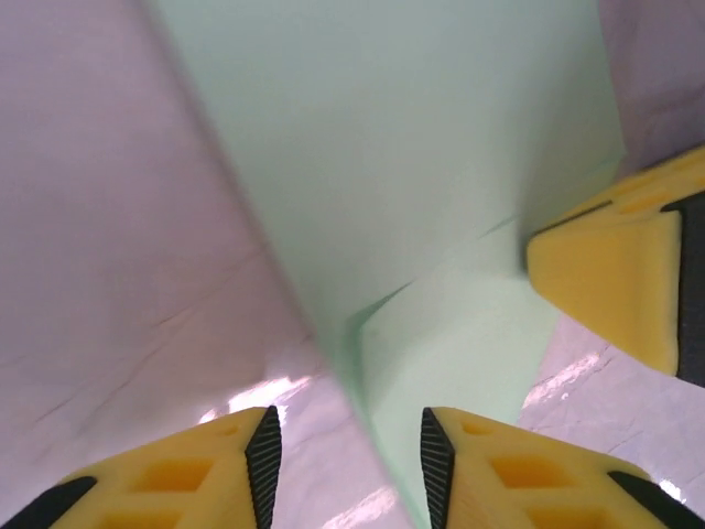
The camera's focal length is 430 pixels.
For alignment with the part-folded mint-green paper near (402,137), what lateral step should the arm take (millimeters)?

13 millimeters to the right

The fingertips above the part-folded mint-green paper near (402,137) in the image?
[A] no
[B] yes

A

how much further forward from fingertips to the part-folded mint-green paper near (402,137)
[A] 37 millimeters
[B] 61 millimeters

A

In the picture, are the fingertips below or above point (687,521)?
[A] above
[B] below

A

